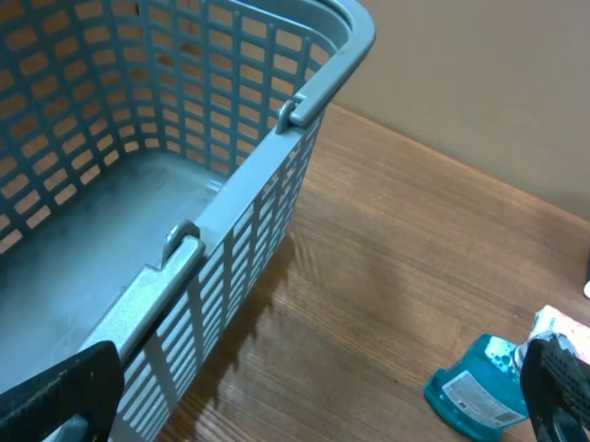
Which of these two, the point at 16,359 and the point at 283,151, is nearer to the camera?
the point at 283,151

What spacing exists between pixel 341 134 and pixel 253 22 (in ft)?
0.99

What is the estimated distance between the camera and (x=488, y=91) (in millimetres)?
557

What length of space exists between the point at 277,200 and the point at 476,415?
0.27m

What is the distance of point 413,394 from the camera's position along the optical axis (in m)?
0.40

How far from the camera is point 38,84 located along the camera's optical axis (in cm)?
37.0

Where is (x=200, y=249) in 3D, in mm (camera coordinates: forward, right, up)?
(160, -37, -11)

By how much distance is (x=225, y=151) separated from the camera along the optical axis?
48.6cm

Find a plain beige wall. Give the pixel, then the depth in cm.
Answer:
[520,74], 52.0 cm

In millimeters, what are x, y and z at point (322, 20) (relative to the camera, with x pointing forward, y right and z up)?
(328, 23, 166)

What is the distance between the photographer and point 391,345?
0.43 meters

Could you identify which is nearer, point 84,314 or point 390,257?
point 84,314

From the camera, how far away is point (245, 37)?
37.3 cm

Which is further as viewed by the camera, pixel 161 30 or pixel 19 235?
pixel 19 235

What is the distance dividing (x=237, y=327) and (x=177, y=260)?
0.30m

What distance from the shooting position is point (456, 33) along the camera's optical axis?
0.53 m

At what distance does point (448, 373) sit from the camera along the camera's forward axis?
14.24 inches

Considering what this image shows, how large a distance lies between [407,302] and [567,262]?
10.17 inches
